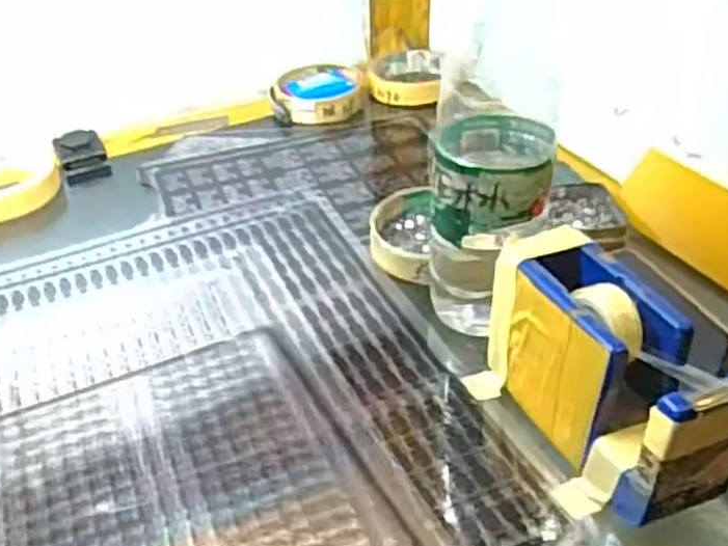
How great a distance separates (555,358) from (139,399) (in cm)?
22.6

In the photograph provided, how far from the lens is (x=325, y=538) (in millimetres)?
350

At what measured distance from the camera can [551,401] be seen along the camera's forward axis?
388mm

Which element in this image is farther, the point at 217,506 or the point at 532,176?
the point at 532,176

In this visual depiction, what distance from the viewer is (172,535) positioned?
353 millimetres

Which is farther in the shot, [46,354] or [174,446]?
[46,354]

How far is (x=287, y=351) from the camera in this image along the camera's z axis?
1.513 feet

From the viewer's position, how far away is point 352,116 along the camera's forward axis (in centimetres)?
74.3

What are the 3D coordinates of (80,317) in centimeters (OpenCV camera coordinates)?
(-18.5, 3.0, 49.7)

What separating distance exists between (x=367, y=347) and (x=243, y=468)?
0.372 ft

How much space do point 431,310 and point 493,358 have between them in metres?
0.073

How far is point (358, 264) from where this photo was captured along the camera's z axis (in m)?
0.536

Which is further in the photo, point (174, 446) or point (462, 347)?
point (462, 347)

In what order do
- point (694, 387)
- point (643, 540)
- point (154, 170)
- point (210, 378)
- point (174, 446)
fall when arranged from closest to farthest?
1. point (694, 387)
2. point (174, 446)
3. point (210, 378)
4. point (643, 540)
5. point (154, 170)

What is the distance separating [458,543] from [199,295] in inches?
9.84

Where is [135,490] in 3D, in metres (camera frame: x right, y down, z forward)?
(-0.116, 0.110, 0.376)

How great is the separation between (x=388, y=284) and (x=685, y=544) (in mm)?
263

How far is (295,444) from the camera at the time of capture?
1.313ft

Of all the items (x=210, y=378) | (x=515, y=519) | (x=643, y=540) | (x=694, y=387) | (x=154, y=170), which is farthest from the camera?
(x=154, y=170)

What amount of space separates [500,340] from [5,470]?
0.884 ft

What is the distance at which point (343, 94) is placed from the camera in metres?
0.733

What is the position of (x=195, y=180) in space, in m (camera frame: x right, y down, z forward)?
(-0.140, -0.073, 0.648)

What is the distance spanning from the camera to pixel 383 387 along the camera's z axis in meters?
0.435
